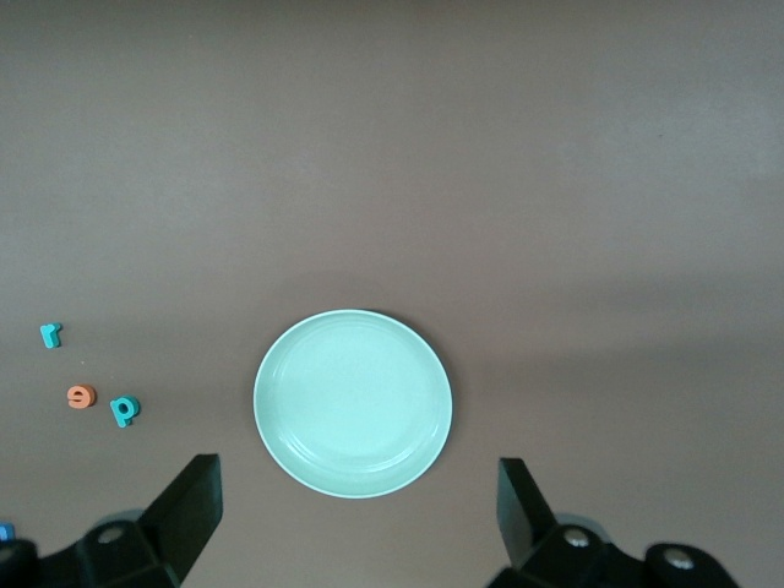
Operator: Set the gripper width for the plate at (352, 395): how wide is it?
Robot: 19.9 cm
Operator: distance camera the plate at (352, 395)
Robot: 48.9 cm
